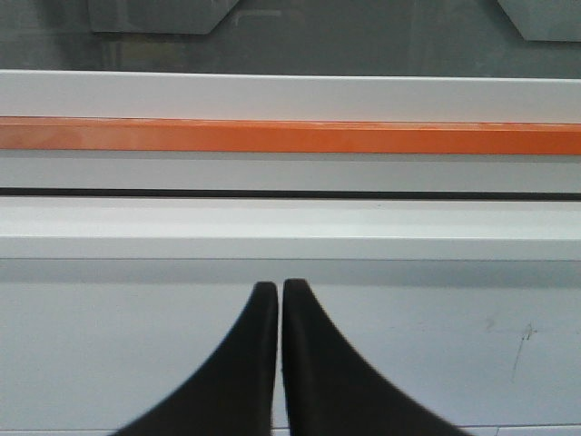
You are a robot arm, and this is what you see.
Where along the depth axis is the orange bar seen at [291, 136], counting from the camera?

36.1 cm, roughly.

